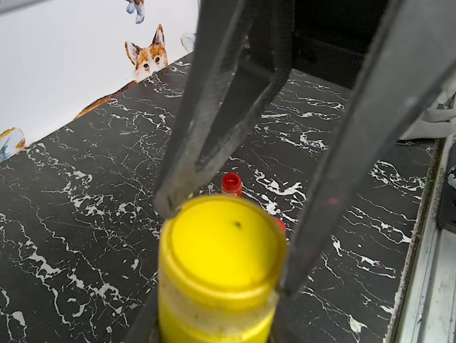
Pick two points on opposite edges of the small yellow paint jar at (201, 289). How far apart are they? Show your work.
Physical size ≈ 2.7 cm
Opposite edges: (158, 281), (276, 303)
Size in the image = sqrt((276 - 158)^2 + (303 - 281)^2) = 120 px
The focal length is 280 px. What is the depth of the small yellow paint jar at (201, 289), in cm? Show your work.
Depth = focal length * physical size / size in the image = 280 * 2.7 / 120 = 6.3 cm
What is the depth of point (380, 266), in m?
0.358
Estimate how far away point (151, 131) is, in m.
0.614
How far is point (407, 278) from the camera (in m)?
0.346
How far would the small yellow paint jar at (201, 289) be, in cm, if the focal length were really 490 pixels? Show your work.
Depth = focal length * physical size / size in the image = 490 * 2.7 / 120 = 11.0 cm
